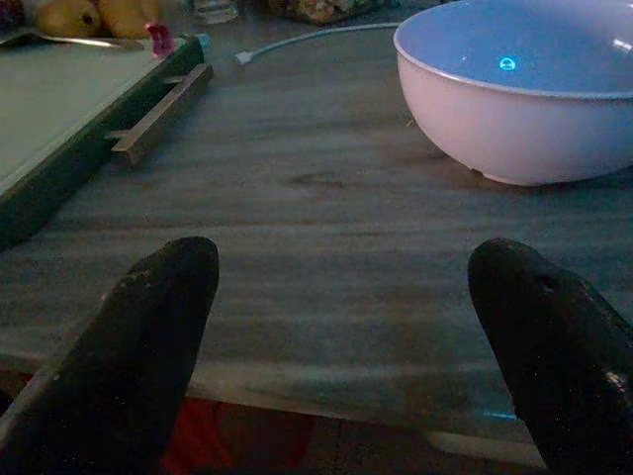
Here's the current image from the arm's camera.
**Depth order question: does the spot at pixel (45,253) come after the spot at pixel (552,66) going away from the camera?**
No.

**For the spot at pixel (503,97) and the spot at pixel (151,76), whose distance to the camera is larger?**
Of the spot at pixel (503,97) and the spot at pixel (151,76), the one sitting further away is the spot at pixel (151,76).

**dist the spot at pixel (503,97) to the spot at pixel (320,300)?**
Straight-line distance, the spot at pixel (503,97) to the spot at pixel (320,300): 3.9 in.

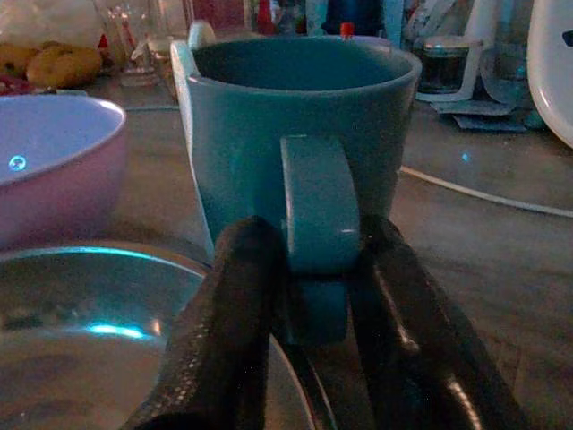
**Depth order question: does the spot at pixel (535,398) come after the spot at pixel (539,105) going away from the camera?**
No.

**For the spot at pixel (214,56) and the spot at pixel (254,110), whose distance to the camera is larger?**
Of the spot at pixel (214,56) and the spot at pixel (254,110), the one sitting further away is the spot at pixel (214,56).

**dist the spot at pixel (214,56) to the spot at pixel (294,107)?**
Straight-line distance, the spot at pixel (214,56) to the spot at pixel (294,107): 2.7 in.

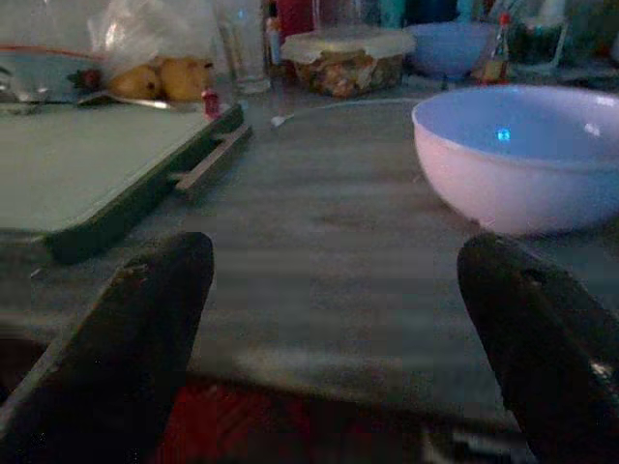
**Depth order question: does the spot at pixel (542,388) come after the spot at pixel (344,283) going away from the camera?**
No.

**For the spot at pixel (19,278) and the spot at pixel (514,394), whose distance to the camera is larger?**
Of the spot at pixel (19,278) and the spot at pixel (514,394), the one sitting further away is the spot at pixel (19,278).

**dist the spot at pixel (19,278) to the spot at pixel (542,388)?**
Straight-line distance, the spot at pixel (19,278) to the spot at pixel (542,388): 10.2 in.

